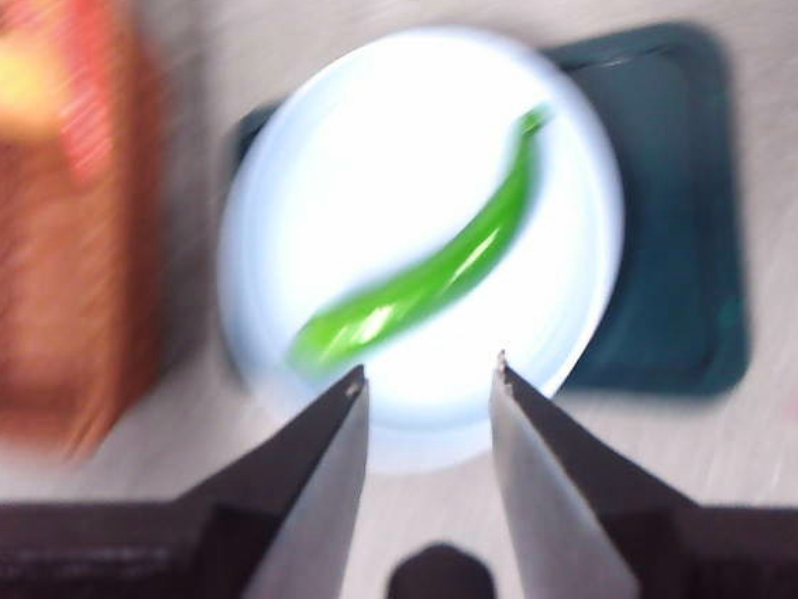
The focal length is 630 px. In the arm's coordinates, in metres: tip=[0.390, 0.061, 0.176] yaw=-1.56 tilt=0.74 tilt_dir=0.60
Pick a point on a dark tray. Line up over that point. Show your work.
Dark tray: at (668, 337)
Spot straight below the gripper: (595, 396)
Gap right in the image ≈ 0.031 m
Gap up in the image ≈ 0.024 m
Image right, in the arm's axes = (cos(yaw), sin(yaw)) = (cos(-1.56), sin(-1.56)) = (0.011, -1.000)
Image up, in the arm's axes = (-sin(yaw), cos(yaw)) = (1.000, 0.011)
Move = gap right · image right + gap up · image up = 0.031 · (0.011, -1.000) + 0.024 · (1.000, 0.011) = (0.024, -0.031) m
Target = tip + move = (0.390, 0.061) + (0.024, -0.031) = (0.414, 0.030) m
Length of the move = √(0.024² + (-0.031)²) = 0.039 m
Lined up already (within 0.02 m)? 0.039 ≥ 0.02, so no
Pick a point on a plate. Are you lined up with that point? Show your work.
Plate: at (387, 151)
Spot straight below the gripper: (595, 396)
Gap right in the image ≈ -0.096 m
Gap up in the image ≈ 0.121 m
Image right, in the arm's axes = (cos(yaw), sin(yaw)) = (cos(-1.56), sin(-1.56)) = (0.011, -1.000)
Image up, in the arm's axes = (-sin(yaw), cos(yaw)) = (1.000, 0.011)
Move = gap right · image right + gap up · image up = -0.096 · (0.011, -1.000) + 0.121 · (1.000, 0.011) = (0.120, 0.097) m
Target = tip + move = (0.390, 0.061) + (0.120, 0.097) = (0.510, 0.158) m
Length of the move = √(0.120² + 0.097²) = 0.154 m
Lined up (within 0.02 m)? 0.154 ≥ 0.02, so no
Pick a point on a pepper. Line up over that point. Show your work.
Pepper: at (384, 309)
Spot straight below the gripper: (595, 396)
Gap right in the image ≈ -0.085 m
Gap up in the image ≈ 0.037 m
Image right, in the arm's axes = (cos(yaw), sin(yaw)) = (cos(-1.56), sin(-1.56)) = (0.011, -1.000)
Image up, in the arm's axes = (-sin(yaw), cos(yaw)) = (1.000, 0.011)
Move = gap right · image right + gap up · image up = -0.085 · (0.011, -1.000) + 0.037 · (1.000, 0.011) = (0.036, 0.085) m
Target = tip + move = (0.390, 0.061) + (0.036, 0.085) = (0.426, 0.146) m
Length of the move = √(0.036² + 0.085²) = 0.092 m
Lined up already (within 0.02 m)? 0.092 ≥ 0.02, so no
